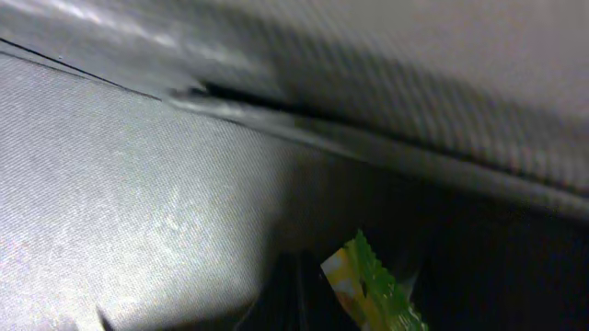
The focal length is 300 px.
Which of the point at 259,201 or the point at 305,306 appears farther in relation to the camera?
the point at 259,201

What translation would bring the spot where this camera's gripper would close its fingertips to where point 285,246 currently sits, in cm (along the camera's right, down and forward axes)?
(-0.2, -0.5, 1.4)

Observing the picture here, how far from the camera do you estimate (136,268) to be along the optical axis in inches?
4.20

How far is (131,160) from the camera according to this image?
0.105m

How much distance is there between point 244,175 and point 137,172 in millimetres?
37

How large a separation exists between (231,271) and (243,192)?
1.16 inches

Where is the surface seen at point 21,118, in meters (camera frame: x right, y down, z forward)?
(-0.093, -0.016, 0.102)

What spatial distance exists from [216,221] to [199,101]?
0.042 metres

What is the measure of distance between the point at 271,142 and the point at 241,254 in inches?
1.65

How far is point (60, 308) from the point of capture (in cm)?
10.6

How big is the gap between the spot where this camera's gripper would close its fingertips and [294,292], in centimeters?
2.5

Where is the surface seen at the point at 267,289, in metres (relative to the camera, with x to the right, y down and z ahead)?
(-0.006, 0.030, 0.071)

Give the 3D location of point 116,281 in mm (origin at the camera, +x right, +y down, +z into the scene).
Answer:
(-63, 42, 107)

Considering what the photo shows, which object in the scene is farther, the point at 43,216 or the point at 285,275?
the point at 43,216

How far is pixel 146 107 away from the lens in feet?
0.341

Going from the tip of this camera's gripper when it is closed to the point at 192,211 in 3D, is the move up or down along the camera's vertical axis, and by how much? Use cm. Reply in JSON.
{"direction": "up", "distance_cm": 1.8}

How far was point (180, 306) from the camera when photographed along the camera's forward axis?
0.355 ft

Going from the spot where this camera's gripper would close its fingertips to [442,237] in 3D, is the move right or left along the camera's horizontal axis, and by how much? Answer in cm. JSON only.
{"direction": "right", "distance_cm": 5.7}

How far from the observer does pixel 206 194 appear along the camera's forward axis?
0.107m

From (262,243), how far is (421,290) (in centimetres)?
6.3

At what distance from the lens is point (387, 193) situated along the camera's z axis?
111mm

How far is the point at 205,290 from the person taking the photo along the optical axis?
0.108 metres

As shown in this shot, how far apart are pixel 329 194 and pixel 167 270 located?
65 millimetres

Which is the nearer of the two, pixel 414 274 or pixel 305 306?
pixel 305 306

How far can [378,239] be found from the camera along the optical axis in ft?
0.365
